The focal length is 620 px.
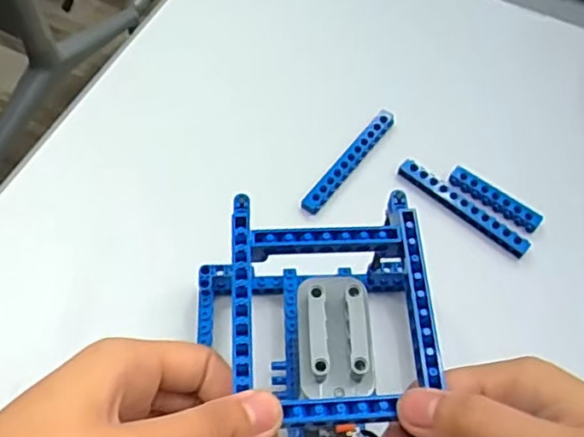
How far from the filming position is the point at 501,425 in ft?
0.661

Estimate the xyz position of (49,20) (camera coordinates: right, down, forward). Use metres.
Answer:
(-0.554, -0.451, 1.410)

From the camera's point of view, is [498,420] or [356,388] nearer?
[498,420]

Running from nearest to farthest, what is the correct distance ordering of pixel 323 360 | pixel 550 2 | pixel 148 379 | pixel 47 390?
1. pixel 47 390
2. pixel 148 379
3. pixel 323 360
4. pixel 550 2

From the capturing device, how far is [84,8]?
4.654 ft

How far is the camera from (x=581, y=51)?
18.06 inches

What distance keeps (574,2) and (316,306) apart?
371 millimetres

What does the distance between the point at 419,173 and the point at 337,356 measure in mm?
183

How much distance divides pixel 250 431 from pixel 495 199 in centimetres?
25.5

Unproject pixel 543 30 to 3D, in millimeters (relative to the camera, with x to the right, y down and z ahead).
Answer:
(196, -147, 481)

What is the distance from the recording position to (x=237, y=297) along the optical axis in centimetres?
24.9

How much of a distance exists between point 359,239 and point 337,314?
0.111ft

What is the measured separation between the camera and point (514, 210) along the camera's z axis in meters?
0.398

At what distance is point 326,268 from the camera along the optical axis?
1.201 feet

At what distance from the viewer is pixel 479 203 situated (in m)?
0.407

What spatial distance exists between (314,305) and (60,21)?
136.8cm

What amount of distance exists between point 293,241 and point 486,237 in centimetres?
18.0

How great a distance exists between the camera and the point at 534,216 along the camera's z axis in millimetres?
397

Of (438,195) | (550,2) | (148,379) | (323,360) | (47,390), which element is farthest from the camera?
(550,2)

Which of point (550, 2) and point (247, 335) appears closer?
point (247, 335)

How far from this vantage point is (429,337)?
244mm

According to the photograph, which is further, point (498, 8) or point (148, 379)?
point (498, 8)

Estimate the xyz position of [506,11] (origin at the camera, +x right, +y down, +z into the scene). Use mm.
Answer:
(174, -168, 502)
